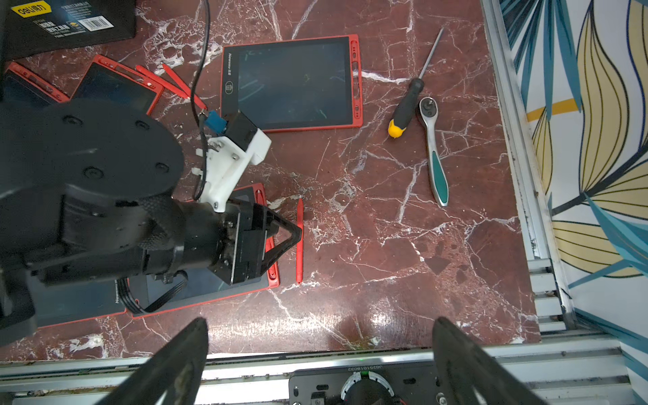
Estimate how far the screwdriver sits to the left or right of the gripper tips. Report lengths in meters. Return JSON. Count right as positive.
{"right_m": 0.122}
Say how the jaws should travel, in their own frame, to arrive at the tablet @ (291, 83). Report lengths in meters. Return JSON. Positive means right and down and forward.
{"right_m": -0.046, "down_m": -0.080, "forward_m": 0.337}
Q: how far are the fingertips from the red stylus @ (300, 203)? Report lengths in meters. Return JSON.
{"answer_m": 0.250}
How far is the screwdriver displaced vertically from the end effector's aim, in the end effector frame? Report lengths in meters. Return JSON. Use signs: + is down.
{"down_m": -0.051}
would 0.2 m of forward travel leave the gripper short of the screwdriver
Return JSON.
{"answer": true}
